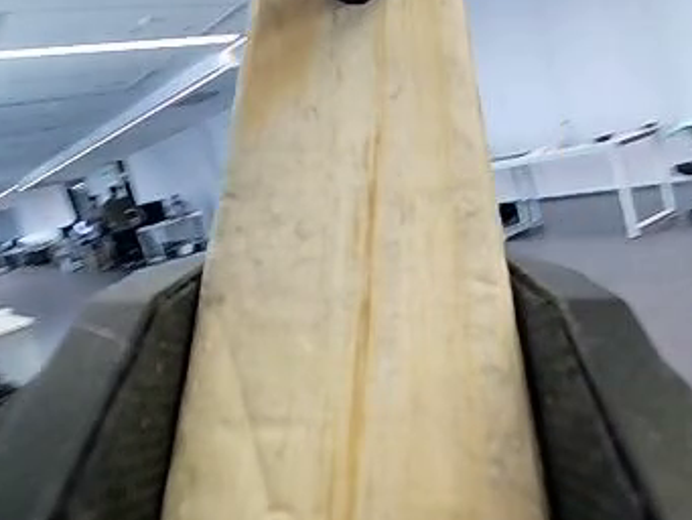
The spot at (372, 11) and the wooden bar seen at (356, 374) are fifty-nine millimetres apart.
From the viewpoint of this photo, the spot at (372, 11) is ninety-seven millimetres away.
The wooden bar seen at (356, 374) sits seventy-three millimetres from the camera.
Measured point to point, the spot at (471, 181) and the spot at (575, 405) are thirty-four millimetres apart.
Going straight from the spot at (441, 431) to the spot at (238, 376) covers twenty-four millimetres.
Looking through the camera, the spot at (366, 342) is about seventy-five millimetres away.
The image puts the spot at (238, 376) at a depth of seventy-four millimetres.
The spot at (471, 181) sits eighty-five millimetres from the camera.
